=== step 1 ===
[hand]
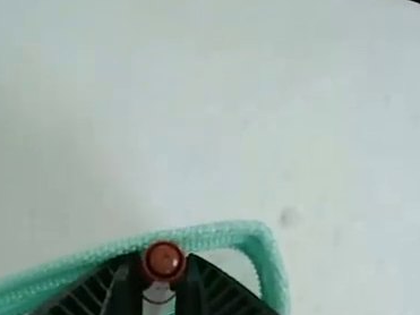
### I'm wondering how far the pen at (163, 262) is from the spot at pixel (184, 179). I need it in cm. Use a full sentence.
The distance of the spot at pixel (184, 179) from the pen at (163, 262) is about 20.8 cm.

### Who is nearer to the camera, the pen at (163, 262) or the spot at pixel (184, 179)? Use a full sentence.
Checking the pen at (163, 262) against the spot at pixel (184, 179), the one with less depth is the pen at (163, 262).

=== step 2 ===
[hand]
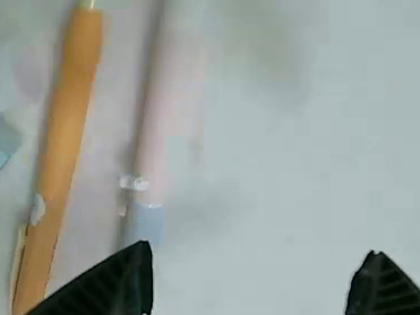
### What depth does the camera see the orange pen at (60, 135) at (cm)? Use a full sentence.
From the lens, the orange pen at (60, 135) is about 16.1 cm away.

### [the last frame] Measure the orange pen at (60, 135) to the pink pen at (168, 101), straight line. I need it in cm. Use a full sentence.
The distance of the orange pen at (60, 135) from the pink pen at (168, 101) is about 3.6 cm.

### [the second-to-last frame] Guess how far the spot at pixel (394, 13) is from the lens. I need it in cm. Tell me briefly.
The spot at pixel (394, 13) sits 38.7 cm from the camera.

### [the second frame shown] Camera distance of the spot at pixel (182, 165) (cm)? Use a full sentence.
In camera coordinates, the spot at pixel (182, 165) has a depth of 17.3 cm.

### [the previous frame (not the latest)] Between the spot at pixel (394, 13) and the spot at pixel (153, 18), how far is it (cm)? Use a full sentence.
The Euclidean distance from the spot at pixel (153, 18) to the spot at pixel (394, 13) measures 17.5 cm.

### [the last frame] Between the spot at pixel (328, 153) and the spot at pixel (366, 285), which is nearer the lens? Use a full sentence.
Weighing the spot at pixel (366, 285) against the spot at pixel (328, 153) for camera distance, the nearer is the spot at pixel (366, 285).

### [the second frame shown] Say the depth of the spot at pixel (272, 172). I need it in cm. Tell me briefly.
The depth of the spot at pixel (272, 172) is 17.4 cm.

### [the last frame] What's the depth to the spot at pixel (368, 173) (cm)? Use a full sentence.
The spot at pixel (368, 173) has a depth from the camera of 17.5 cm.

